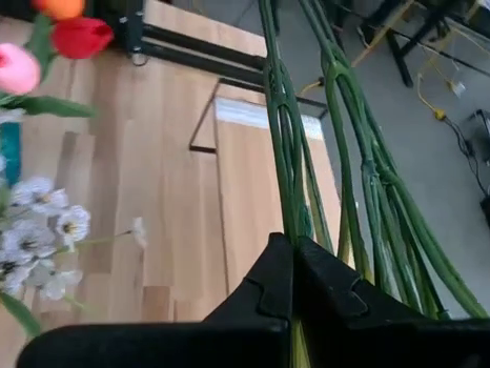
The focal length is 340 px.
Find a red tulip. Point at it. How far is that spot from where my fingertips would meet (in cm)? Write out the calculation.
Where the fingertips would meet: at (297, 247), depth ≈ 10.9 cm
Red tulip: at (82, 36), depth ≈ 25.6 cm
Forward = object depth - fingertip depth = 25.6 - 10.9 = 14.7 cm
Right of the fingertips ≈ -15.0 cm
Down from the fingertips ≈ -13.5 cm
Total distance = sqrt(forward^2 + right^2 + down^2) = sqrt(14.7^2 + (-15.0)^2 + (-13.5)^2) = 25.0 cm
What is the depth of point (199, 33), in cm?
79.4
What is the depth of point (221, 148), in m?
0.485
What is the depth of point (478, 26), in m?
3.922
